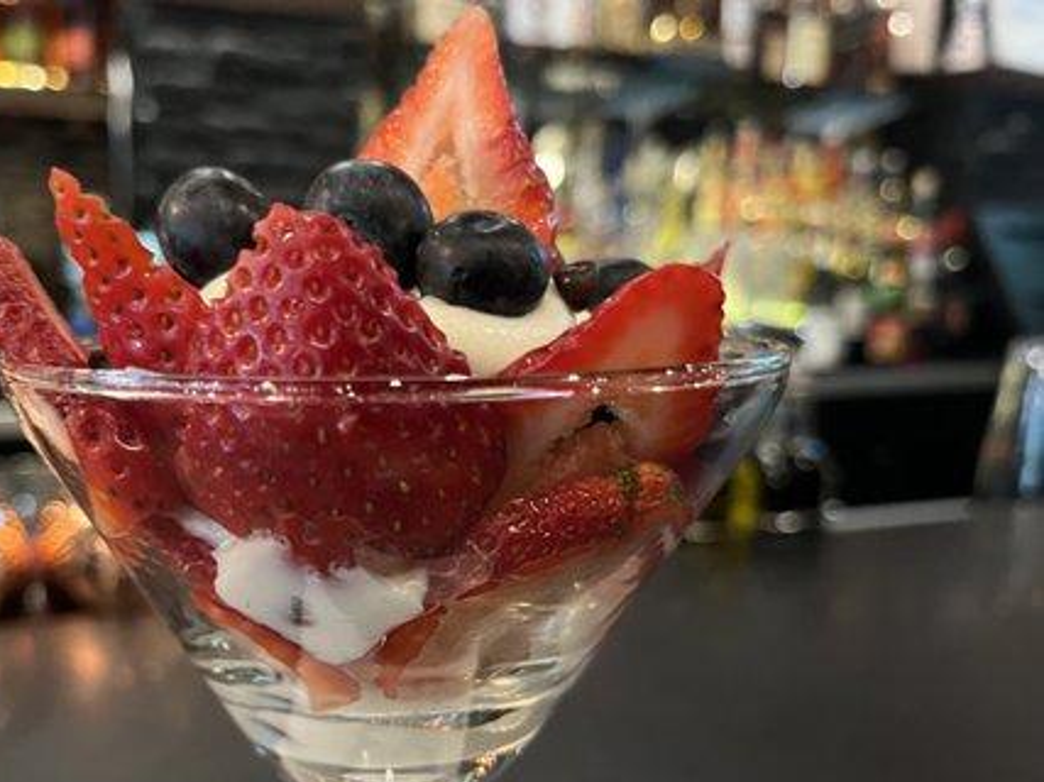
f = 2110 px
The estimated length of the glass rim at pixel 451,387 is 4 inches.
